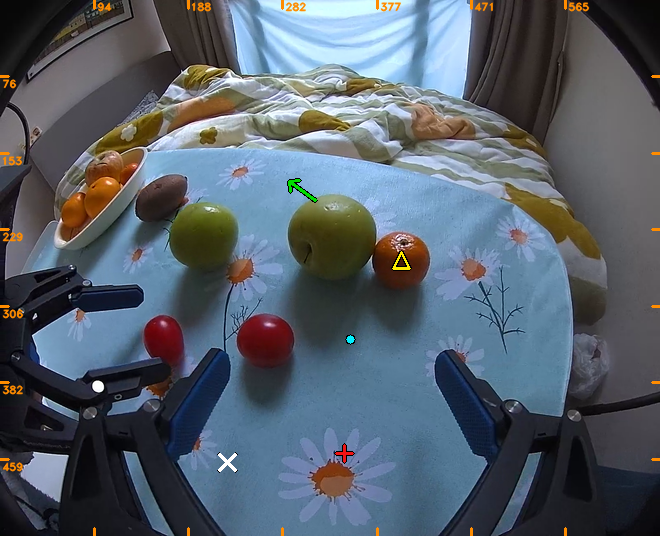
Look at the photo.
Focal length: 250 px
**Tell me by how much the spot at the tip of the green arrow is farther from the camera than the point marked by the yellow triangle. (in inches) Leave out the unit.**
3.3

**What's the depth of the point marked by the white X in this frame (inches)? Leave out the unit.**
4.5

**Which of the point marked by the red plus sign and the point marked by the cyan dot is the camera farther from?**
point marked by the cyan dot

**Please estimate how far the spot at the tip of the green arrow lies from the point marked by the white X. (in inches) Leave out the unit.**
9.2

